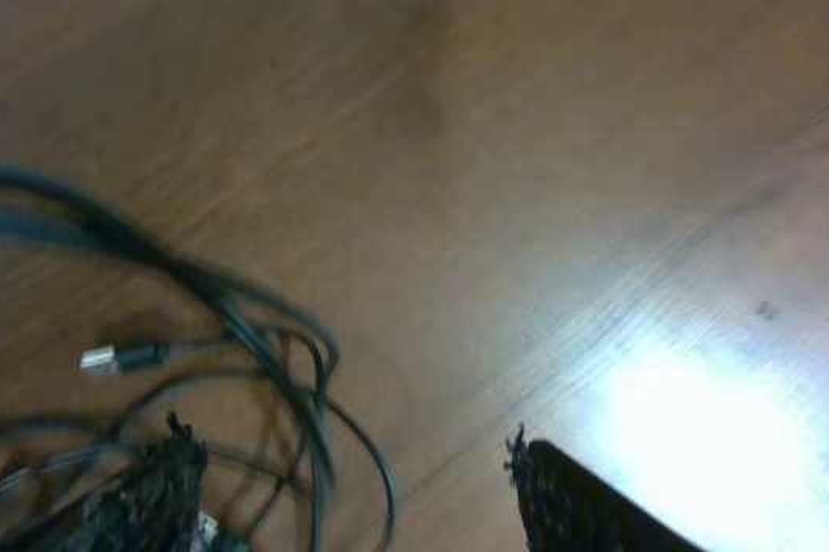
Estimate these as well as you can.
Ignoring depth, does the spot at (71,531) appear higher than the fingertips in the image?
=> No.
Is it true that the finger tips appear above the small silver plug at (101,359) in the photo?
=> No.
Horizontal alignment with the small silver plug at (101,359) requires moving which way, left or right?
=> Hmm, left.
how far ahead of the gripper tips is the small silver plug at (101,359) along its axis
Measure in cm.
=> Close to 10.9 centimetres.
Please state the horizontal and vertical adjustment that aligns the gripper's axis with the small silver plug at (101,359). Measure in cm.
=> Go 11.5 centimetres left and 5.3 centimetres down.
